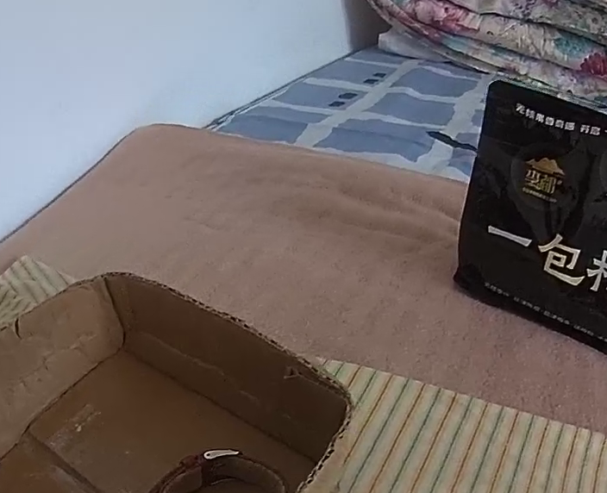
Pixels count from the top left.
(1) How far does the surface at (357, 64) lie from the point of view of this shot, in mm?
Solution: 996
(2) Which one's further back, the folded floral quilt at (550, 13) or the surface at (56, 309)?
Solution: folded floral quilt at (550, 13)
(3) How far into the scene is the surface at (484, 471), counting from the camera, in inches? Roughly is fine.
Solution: 10
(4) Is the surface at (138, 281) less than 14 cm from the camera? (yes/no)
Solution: no
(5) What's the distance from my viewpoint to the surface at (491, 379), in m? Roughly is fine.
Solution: 0.30
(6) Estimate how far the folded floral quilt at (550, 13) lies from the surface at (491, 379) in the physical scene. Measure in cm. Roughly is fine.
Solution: 88
